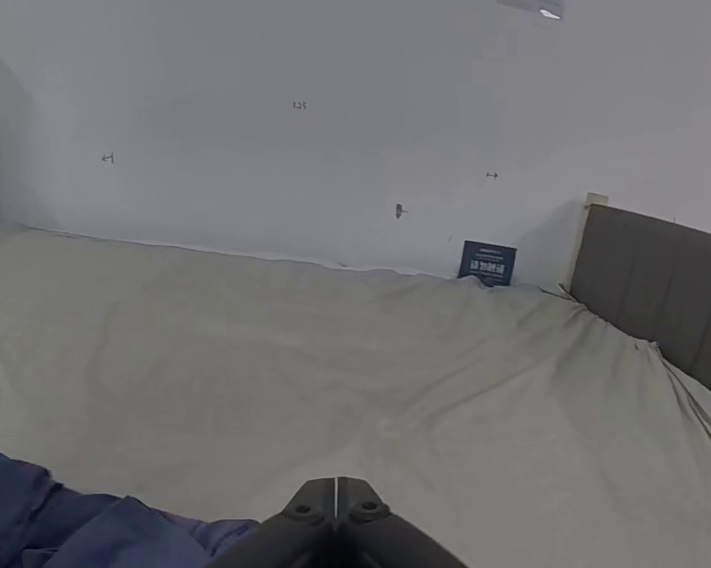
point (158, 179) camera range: 129cm
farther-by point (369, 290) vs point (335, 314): 19cm
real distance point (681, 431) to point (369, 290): 72cm
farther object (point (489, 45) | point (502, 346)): point (489, 45)
